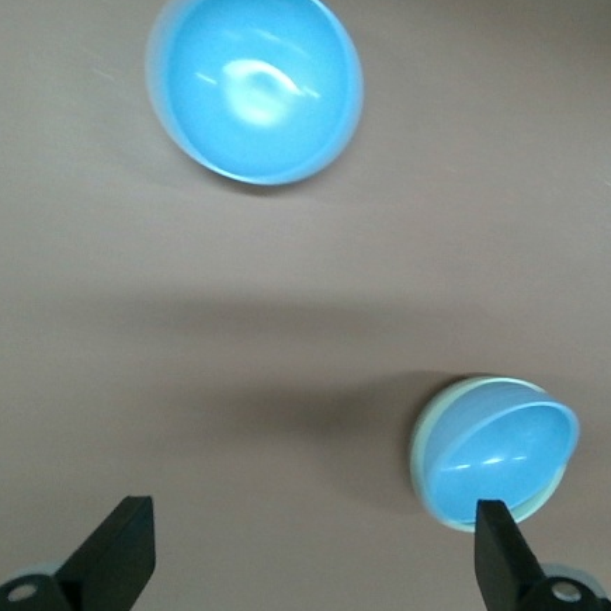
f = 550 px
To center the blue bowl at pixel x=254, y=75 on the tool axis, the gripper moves 6.2cm left and 21.1cm up.
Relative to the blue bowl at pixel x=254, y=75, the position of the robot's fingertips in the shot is lower.
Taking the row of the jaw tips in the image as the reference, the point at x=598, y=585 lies below it.
